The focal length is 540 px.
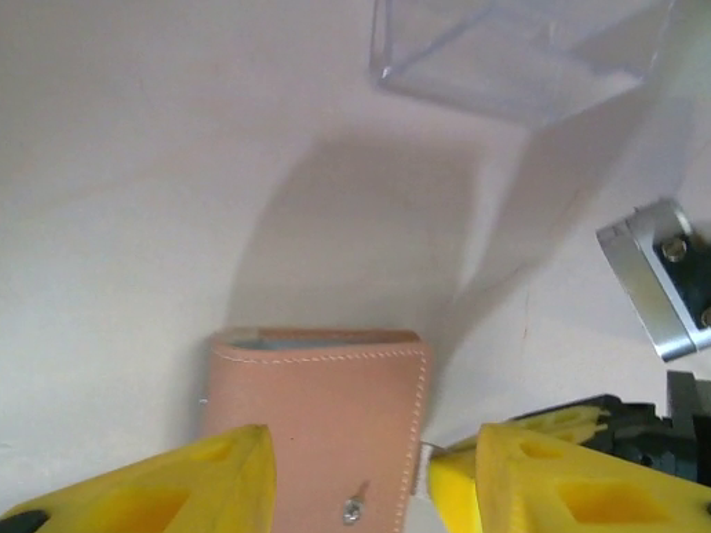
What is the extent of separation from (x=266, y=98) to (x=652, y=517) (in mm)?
133

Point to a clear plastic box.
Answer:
[531, 3]

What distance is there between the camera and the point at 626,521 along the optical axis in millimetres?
70

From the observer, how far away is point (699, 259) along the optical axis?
135 millimetres

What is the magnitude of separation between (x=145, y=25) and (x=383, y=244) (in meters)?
0.101

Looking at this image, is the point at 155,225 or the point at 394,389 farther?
the point at 394,389

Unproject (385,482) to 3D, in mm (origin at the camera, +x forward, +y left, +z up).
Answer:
(182, -10, -72)

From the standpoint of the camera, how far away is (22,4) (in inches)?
4.48

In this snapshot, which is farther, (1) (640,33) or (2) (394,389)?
(1) (640,33)

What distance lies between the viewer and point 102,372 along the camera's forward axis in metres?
0.138

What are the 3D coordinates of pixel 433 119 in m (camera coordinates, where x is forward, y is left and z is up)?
(0.197, -0.029, 0.054)

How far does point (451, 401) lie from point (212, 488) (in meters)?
0.175

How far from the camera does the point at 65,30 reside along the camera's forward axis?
4.70 inches

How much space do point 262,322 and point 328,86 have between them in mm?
76

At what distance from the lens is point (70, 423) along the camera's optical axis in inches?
5.33

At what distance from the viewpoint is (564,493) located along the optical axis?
6.9cm

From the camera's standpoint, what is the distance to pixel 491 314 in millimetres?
240

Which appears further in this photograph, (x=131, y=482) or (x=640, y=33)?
(x=640, y=33)
